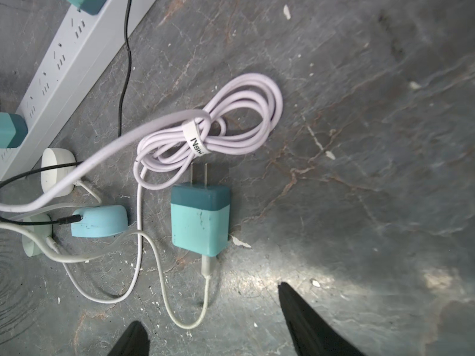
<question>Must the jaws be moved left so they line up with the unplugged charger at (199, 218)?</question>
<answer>Yes</answer>
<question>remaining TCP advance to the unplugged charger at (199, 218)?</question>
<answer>Estimated 60 mm.</answer>
